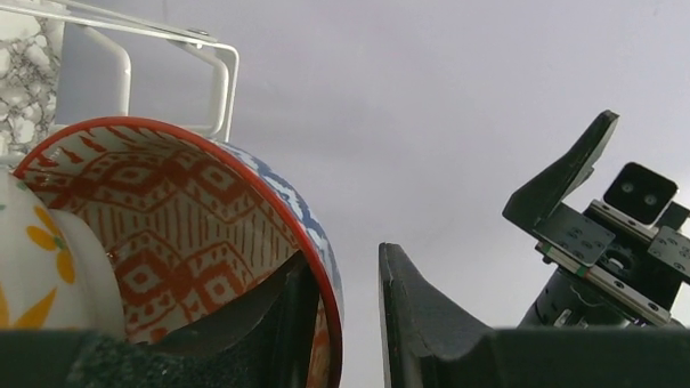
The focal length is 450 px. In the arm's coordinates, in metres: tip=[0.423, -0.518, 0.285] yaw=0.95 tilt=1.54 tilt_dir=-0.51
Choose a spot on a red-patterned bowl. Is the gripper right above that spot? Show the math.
Red-patterned bowl: pixel (194, 220)
Spot straight below the gripper: (54, 202)
Gap right in the image ≈ -0.016 m, after correcting for the viewing angle (in raw pixels, the point is right of the landing spot)
Gap up in the image ≈ -0.015 m
Image right, in the arm's axes = (cos(yaw), sin(yaw)) = (cos(0.95), sin(0.95)) = (0.582, 0.813)
Image up, in the arm's axes = (-sin(yaw), cos(yaw)) = (-0.813, 0.582)
Move = gap right · image right + gap up · image up = -0.016 · (0.582, 0.813) + (-0.015) · (-0.813, 0.582) = (0.003, -0.022) m
New position = tip + move = (0.423, -0.518) + (0.003, -0.022) = (0.426, -0.540) m
Length of the move = √(0.003² + (-0.022)²) = 0.022 m
Lined up (within 0.02 m)? 0.022 ≥ 0.02, so no
